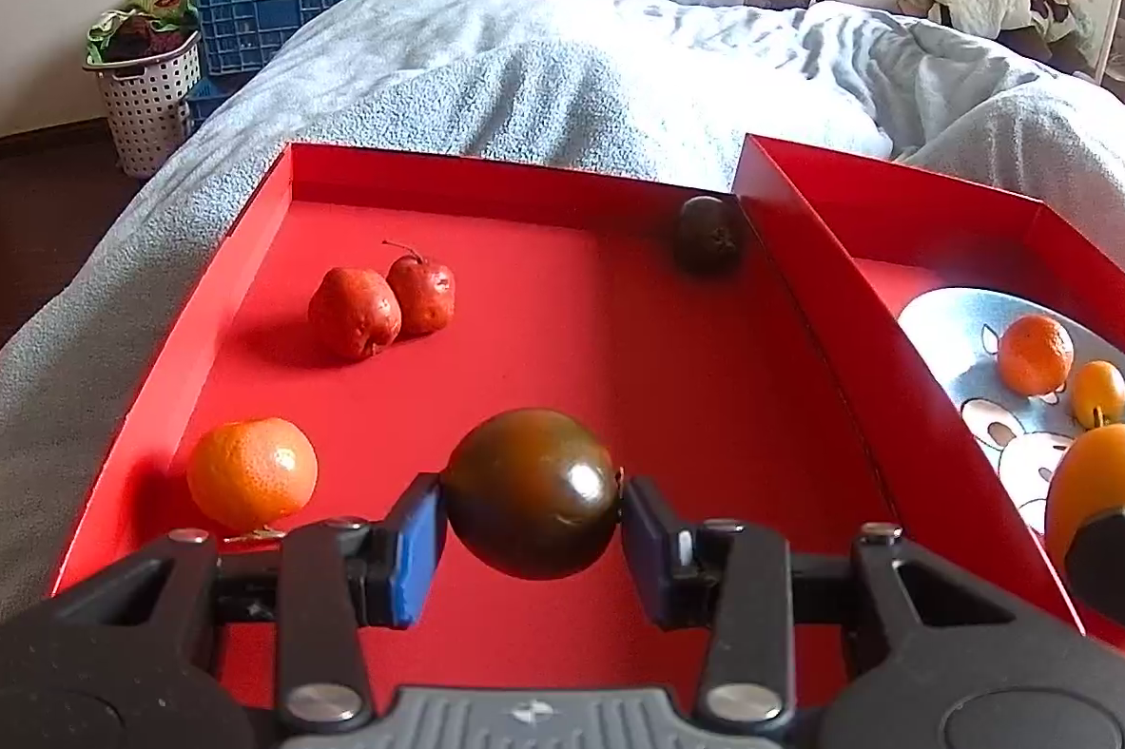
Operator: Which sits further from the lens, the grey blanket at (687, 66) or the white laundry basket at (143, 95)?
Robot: white laundry basket
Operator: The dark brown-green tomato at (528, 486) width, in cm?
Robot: 3.6
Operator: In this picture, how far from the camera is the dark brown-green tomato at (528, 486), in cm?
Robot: 13.3
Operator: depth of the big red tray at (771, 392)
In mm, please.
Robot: 289
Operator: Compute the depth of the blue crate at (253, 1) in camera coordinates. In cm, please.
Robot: 153.8
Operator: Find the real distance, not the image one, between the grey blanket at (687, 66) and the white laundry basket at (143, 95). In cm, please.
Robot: 155.9
